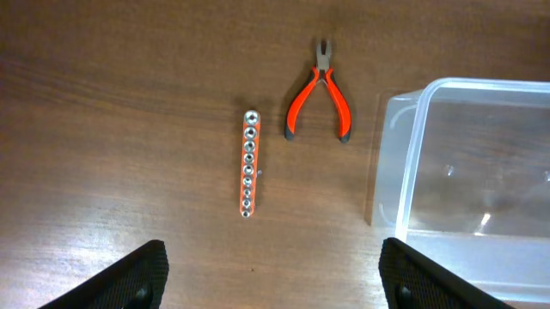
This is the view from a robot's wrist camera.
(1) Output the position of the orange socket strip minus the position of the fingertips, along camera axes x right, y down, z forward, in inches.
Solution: (-1.0, -2.6, 8.0)
